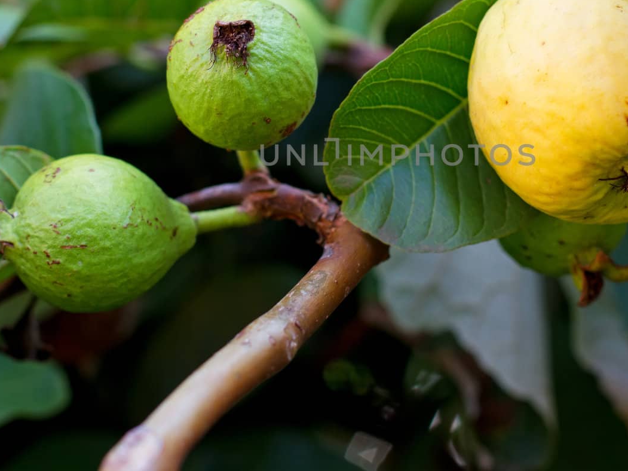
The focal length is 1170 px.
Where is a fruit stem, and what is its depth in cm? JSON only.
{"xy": [223, 219], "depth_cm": 27.4}
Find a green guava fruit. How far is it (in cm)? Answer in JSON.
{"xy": [91, 233], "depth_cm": 25.1}
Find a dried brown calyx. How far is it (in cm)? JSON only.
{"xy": [599, 276], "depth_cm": 28.0}
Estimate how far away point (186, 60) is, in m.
0.25
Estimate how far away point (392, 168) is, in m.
0.27
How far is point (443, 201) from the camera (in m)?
0.27
